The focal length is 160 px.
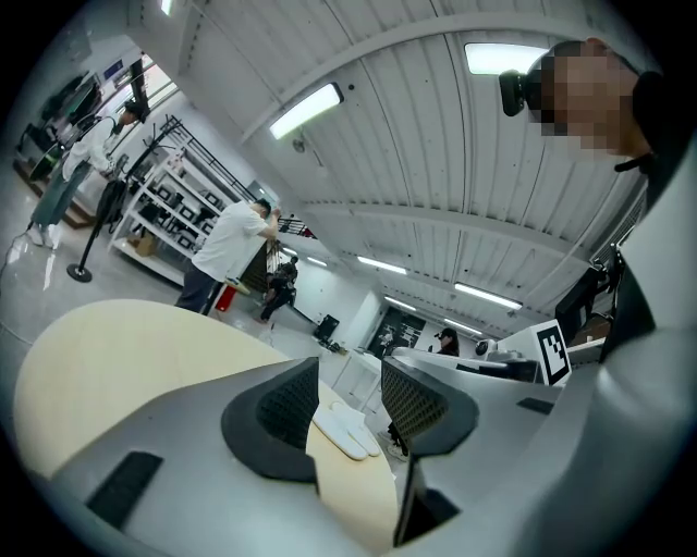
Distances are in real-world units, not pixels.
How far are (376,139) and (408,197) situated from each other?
3.043 ft

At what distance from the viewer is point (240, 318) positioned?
3.013 metres

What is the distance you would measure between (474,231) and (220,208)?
12.893ft

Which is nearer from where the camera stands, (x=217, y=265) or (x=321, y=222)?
(x=217, y=265)

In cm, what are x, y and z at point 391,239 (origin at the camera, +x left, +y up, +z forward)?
(-87.6, 82.0, 347.5)

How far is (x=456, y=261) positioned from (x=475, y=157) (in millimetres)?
2009

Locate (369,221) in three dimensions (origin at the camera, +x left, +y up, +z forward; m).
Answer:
(-0.380, 1.159, 3.276)

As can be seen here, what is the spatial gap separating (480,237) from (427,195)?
1.025 metres

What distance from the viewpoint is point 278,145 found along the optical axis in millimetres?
2351

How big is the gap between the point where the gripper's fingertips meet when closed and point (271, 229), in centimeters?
145.1

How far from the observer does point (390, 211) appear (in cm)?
245.8

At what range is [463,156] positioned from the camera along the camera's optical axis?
1263mm

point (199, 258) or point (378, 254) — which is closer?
point (199, 258)

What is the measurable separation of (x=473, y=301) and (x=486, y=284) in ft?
3.445

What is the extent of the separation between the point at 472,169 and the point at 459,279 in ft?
8.448

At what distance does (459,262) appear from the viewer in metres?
2.838

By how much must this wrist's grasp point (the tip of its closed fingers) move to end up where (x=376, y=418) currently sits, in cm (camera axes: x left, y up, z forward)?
(-40.3, -227.6, 209.5)

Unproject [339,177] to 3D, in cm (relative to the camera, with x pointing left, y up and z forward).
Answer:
(20.7, 171.7, 257.1)

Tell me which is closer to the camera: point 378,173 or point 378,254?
point 378,173

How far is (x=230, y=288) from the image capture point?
270.2 cm

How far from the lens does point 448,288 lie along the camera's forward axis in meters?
3.639

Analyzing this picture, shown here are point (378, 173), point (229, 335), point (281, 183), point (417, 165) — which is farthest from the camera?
point (281, 183)

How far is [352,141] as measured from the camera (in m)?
1.794

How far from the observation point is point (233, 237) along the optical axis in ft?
3.844

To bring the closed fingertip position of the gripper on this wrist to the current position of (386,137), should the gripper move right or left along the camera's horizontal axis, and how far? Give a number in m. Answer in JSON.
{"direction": "right", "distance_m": 0.391}

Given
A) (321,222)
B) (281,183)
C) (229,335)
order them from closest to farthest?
1. (229,335)
2. (281,183)
3. (321,222)

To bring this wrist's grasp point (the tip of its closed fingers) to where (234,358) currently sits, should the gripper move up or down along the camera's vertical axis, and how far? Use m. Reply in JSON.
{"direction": "down", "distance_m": 0.282}
